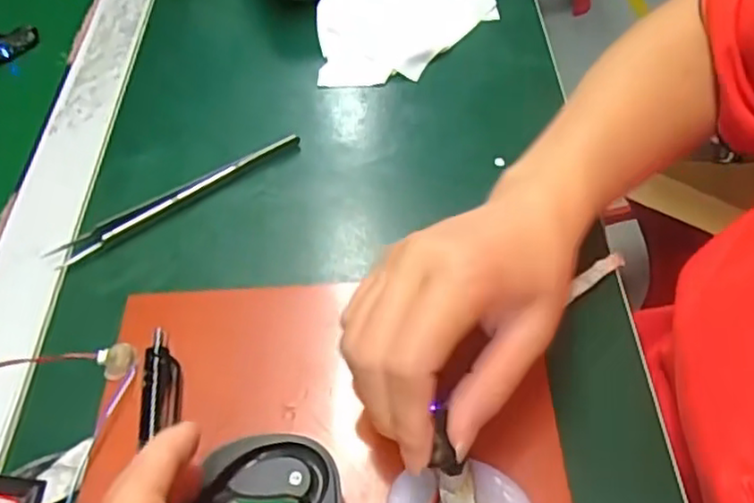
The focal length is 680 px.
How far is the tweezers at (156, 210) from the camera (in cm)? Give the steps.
Opposite edges: (63, 258), (297, 136)
True size across the view ~ 15.2 cm
Apparent size = sqrt((297 - 63)**2 + (258 - 136)**2) = 264 px
Distance = focal length * true size / apparent size = 680 * 15.2 / 264 = 39.2 cm
